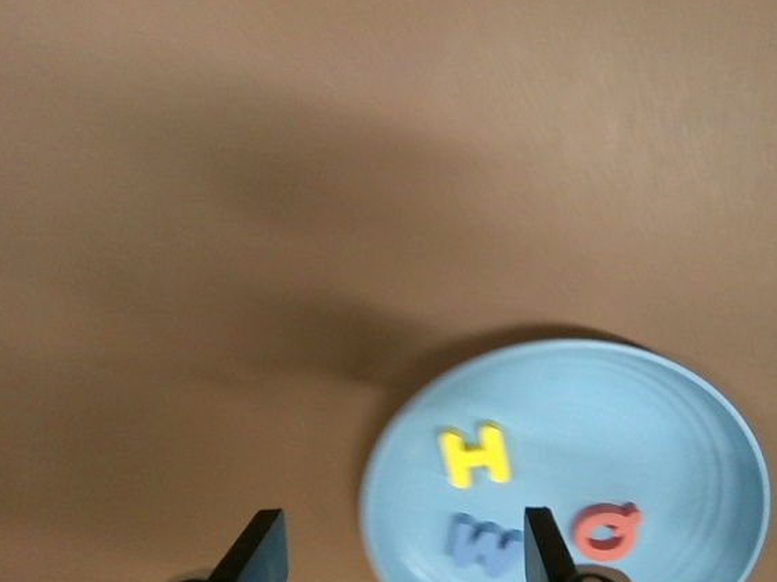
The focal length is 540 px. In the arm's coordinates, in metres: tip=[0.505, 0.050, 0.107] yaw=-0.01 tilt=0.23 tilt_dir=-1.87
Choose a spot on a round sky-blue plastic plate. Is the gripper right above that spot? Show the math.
Round sky-blue plastic plate: pixel (658, 423)
Where the gripper would land: (426, 398)
Error right in the image ≈ 0.112 m
Error up in the image ≈ -0.020 m
Image right, in the arm's axes = (cos(yaw), sin(yaw)) = (cos(-0.01), sin(-0.01)) = (1.000, -0.010)
Image up, in the arm's axes = (-sin(yaw), cos(yaw)) = (0.010, 1.000)
Move = error right × image right + error up × image up = 0.112 × (1.000, -0.010) + (-0.020) × (0.010, 1.000) = (0.112, -0.021) m
Goal = tip + move = (0.505, 0.050) + (0.112, -0.021) = (0.617, 0.029) m
Length of the move = √(0.112² + (-0.021)²) = 0.114 m
Lined up (within 0.02 m)? 0.114 ≥ 0.02, so no
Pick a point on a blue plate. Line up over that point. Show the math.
Blue plate: pixel (687, 423)
Where the gripper would land: (426, 398)
Error right in the image ≈ 0.125 m
Error up in the image ≈ -0.019 m
Image right, in the arm's axes = (cos(yaw), sin(yaw)) = (cos(-0.01), sin(-0.01)) = (1.000, -0.010)
Image up, in the arm's axes = (-sin(yaw), cos(yaw)) = (0.010, 1.000)
Move = error right × image right + error up × image up = 0.125 × (1.000, -0.010) + (-0.019) × (0.010, 1.000) = (0.125, -0.020) m
Goal = tip + move = (0.505, 0.050) + (0.125, -0.020) = (0.630, 0.030) m
Length of the move = √(0.125² + (-0.020)²) = 0.127 m
Lined up to begin with (within 0.02 m)? 0.127 ≥ 0.02, so no
